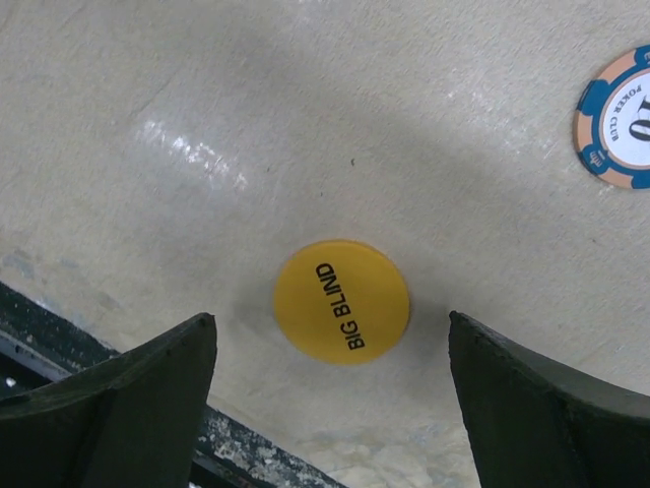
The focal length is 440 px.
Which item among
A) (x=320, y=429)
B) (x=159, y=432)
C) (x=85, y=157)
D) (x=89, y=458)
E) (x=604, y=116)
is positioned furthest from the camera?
(x=320, y=429)

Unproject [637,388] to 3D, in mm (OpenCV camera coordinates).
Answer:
(112, 52, 152)

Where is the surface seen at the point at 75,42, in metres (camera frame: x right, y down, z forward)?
(-0.078, -0.063, 0.140)

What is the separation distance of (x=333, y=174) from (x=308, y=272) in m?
0.035

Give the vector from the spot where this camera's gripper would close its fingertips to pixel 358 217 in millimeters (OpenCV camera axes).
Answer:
(9, -37, -2)

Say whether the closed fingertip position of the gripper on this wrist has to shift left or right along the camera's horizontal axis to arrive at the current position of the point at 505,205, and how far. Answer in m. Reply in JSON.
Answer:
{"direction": "right", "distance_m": 0.055}

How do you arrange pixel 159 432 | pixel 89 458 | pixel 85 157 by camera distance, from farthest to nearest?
pixel 85 157
pixel 159 432
pixel 89 458

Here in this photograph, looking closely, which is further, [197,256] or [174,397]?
[197,256]

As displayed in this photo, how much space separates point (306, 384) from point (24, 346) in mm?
120

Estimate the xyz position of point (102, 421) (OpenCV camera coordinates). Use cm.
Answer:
(-3.9, 3.1, 7.7)

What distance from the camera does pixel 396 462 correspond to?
0.178m

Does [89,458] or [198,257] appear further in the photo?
[198,257]

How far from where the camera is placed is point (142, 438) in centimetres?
9.2

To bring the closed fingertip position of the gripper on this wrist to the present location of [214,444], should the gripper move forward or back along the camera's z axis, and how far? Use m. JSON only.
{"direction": "forward", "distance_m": 0.043}

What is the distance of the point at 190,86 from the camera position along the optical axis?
0.140 meters

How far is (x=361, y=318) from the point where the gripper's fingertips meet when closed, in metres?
0.013

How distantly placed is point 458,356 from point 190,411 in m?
0.081

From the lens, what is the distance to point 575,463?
2.72 inches

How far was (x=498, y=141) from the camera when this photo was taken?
0.132m

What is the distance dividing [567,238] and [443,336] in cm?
5.2

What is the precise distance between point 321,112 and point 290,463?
145 mm

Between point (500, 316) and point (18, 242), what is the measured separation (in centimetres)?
17.9

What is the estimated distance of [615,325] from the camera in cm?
14.5

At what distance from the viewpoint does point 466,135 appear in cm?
13.3

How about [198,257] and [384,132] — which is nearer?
[384,132]

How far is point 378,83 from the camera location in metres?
0.131

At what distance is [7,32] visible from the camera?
142 mm
